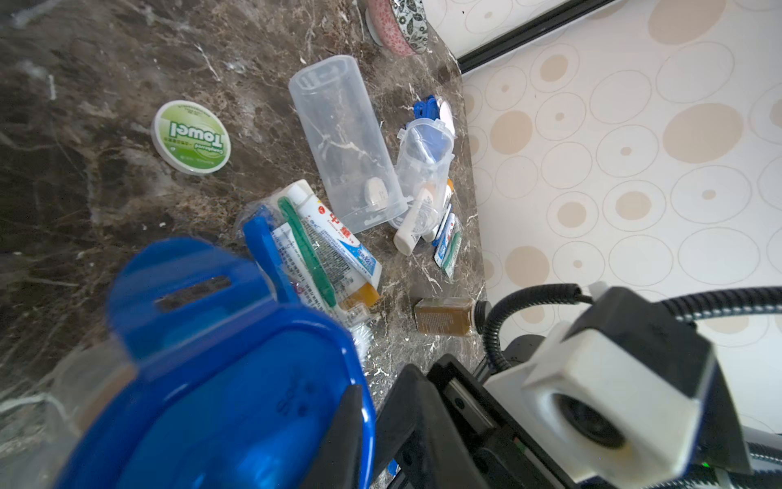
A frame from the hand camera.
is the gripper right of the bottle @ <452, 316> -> no
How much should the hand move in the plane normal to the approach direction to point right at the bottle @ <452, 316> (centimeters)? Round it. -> 9 centimeters to the right, 17 centimeters down
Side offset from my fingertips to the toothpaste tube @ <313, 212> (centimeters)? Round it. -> 6 centimeters to the left
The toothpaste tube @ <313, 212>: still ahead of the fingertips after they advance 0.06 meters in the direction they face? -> yes
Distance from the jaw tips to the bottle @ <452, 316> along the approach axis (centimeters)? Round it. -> approx. 24 centimeters
